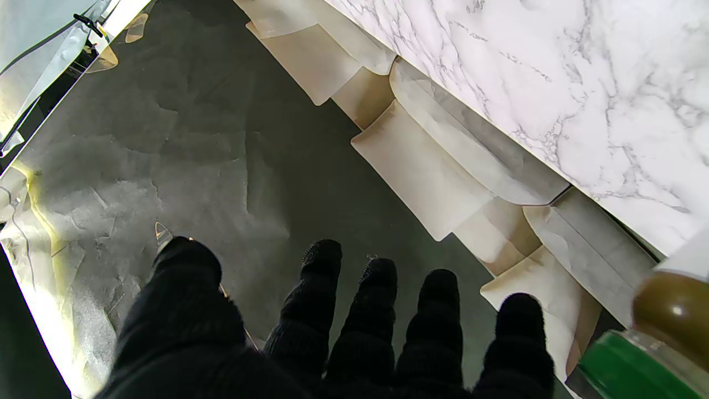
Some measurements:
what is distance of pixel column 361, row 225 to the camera about 66.8 centimeters
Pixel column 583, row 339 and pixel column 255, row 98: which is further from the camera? pixel column 255, row 98
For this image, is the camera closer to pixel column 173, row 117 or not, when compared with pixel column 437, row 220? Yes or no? no
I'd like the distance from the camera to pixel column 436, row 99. about 66.0 centimeters
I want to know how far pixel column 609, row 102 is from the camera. about 23.4 centimeters
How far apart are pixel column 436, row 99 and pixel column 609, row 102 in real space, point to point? about 45.6 centimeters
